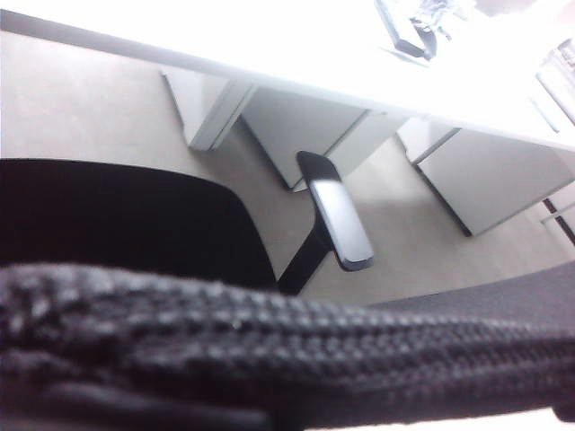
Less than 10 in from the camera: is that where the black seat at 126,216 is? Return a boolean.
False
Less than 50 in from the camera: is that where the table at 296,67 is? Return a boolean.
True
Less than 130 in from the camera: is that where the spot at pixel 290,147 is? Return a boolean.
True
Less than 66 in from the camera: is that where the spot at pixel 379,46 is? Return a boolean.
True
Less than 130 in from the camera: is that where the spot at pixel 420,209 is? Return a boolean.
True
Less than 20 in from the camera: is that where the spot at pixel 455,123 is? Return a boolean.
False
